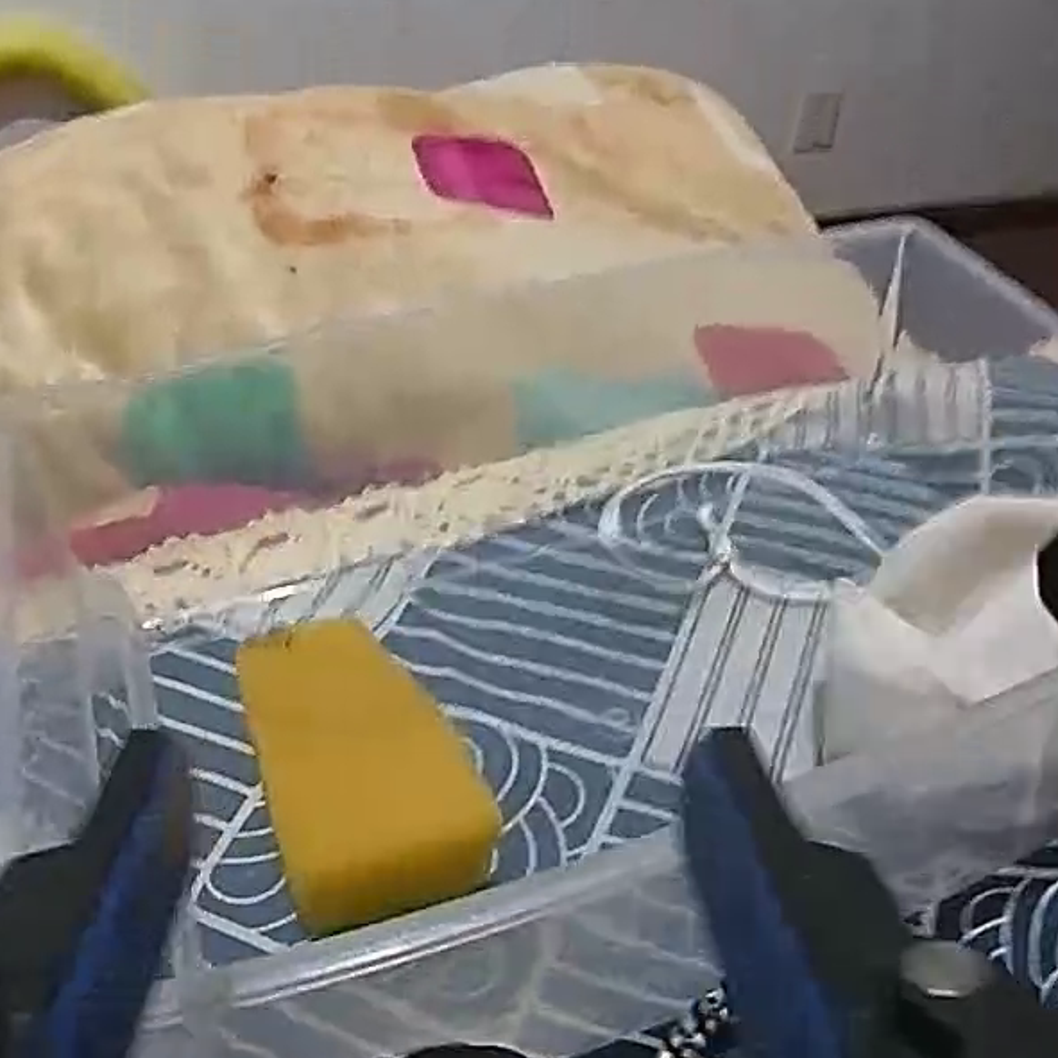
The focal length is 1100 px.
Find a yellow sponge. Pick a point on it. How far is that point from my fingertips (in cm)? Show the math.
Where the fingertips would meet: at (441, 763), depth ≈ 13.1 cm
Yellow sponge: at (364, 768), depth ≈ 20.2 cm
Forward = object depth - fingertip depth = 20.2 - 13.1 = 7.1 cm
Right of the fingertips ≈ -1.5 cm
Down from the fingertips ≈ 2.0 cm
Straight-line distance = √(forward² + right² + down²) = √(7.1² + (-1.5)² + 2.0²) = 7.5 cm
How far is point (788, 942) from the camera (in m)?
0.08
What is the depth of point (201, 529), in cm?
27.8
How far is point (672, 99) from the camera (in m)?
0.82
